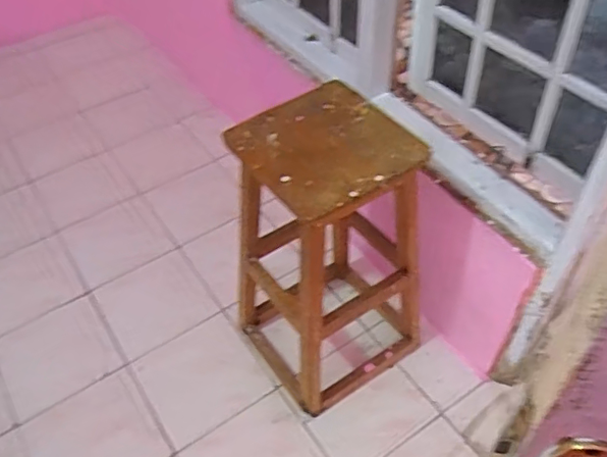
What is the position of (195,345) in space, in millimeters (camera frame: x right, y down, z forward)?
(-299, 322, 1588)

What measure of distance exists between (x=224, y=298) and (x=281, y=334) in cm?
22.4

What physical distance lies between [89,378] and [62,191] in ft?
2.406

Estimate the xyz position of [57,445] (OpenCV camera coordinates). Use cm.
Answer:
(-60.7, 53.4, 142.1)

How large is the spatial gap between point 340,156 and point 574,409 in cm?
75.3

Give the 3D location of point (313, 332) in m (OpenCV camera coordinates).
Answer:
(0.021, 0.223, 1.240)

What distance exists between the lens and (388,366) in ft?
4.995

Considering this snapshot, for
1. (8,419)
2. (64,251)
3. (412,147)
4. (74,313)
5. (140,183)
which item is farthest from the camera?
(140,183)

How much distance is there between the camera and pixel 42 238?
1873mm

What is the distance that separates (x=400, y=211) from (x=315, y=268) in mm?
232

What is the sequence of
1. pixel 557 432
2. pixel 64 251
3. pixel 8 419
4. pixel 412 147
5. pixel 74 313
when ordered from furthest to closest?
pixel 64 251 > pixel 74 313 > pixel 8 419 > pixel 412 147 > pixel 557 432

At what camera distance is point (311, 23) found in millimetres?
1683

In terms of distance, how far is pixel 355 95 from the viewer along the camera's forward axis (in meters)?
1.168

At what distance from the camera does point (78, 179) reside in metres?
1.978

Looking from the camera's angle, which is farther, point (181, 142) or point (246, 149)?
point (181, 142)

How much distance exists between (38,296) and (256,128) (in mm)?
1079

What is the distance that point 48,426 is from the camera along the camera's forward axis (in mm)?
1457

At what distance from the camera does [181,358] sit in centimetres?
156.9

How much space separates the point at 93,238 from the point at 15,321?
340 mm

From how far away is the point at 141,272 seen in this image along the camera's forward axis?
6.156 ft

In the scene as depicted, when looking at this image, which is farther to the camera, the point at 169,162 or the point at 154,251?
the point at 169,162

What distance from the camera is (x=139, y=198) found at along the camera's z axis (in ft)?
6.362

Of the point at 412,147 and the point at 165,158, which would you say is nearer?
the point at 412,147
